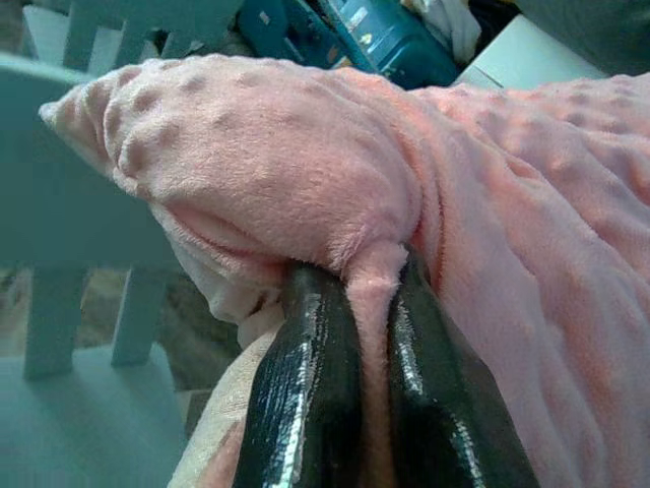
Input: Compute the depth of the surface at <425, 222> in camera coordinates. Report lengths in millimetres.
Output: I'd say 100 millimetres.
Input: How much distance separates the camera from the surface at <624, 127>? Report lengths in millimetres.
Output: 184 millimetres.
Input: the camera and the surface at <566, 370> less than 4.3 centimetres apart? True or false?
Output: false
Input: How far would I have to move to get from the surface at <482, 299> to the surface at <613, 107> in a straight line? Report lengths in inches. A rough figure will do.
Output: I get 6 inches.
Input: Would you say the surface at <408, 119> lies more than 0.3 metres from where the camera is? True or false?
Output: false
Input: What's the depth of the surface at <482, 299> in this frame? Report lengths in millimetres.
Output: Approximately 98 millimetres.
